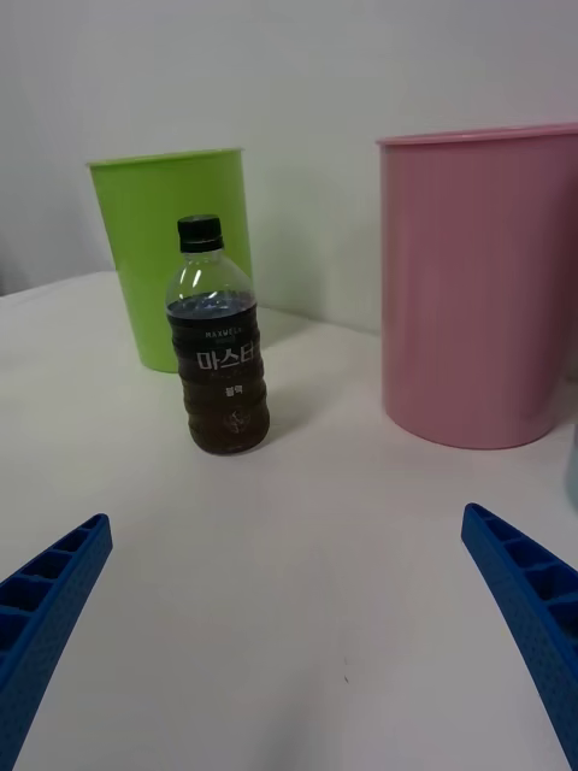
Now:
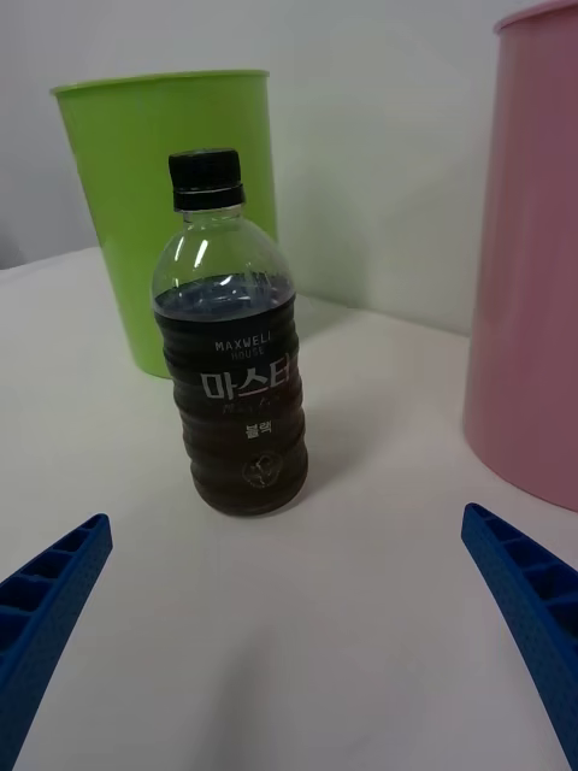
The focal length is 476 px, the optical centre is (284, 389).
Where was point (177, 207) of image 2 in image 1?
[182, 250]
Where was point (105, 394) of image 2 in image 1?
[120, 384]
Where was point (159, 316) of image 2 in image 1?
[170, 316]
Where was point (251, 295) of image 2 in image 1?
[228, 305]
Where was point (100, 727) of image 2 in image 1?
[138, 558]
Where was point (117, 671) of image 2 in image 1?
[145, 534]
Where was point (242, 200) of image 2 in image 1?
[222, 246]
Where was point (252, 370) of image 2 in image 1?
[229, 350]
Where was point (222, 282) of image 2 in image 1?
[209, 296]
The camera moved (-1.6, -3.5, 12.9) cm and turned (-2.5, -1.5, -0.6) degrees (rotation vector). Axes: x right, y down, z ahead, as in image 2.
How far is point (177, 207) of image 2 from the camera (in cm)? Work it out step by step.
Match in image 1: (182, 250)
Lens distortion: small
With the camera's turn undone = (182, 250) rotated by (2.5, 1.5, 0.6) degrees = (195, 227)
Disparity in y = 227 − 207 = 20 px
Pixels from centre = 227 − 389 = -162 px
Depth = (focal length × move down − pixels from centre × move ahead) / disparity = (476 × (-3.5) − (-162) × 12.9) / 20 = (-1666 − (-2089.8)) / 20 = 423.8 / 20 = 21.2 cm
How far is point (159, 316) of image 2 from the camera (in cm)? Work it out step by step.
Match in image 1: (170, 316)
Lens distortion: small
With the camera's turn undone = (170, 316) rotated by (2.5, 1.5, 0.6) degrees = (183, 294)
Disparity in x = 183 − 159 = 24 px
Pixels from centre = 183 − 284 = -101 px
Depth = (focal length × move right − pixels from centre × move ahead) / disparity = (476 × (-1.6) − (-101) × 12.9) / 24 = (-761.6 − (-1302.9)) / 24 = 541.3 / 24 = 22.6 cm
